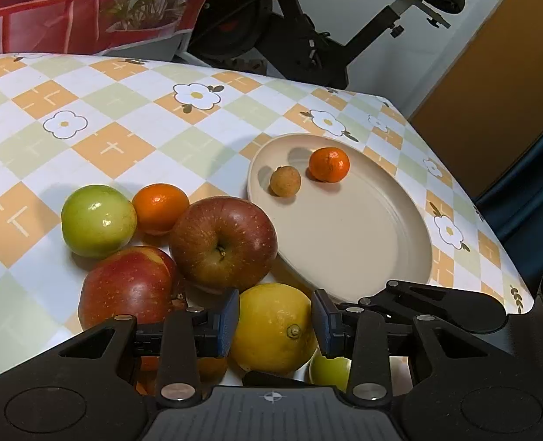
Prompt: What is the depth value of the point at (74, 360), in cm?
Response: 6.2 cm

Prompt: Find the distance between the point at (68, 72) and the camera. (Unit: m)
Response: 0.288 m

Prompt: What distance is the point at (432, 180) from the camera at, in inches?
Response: 17.9 in

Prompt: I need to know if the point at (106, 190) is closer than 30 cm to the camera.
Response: yes

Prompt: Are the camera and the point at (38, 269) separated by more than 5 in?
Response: yes

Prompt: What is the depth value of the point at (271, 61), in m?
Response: 1.221 m

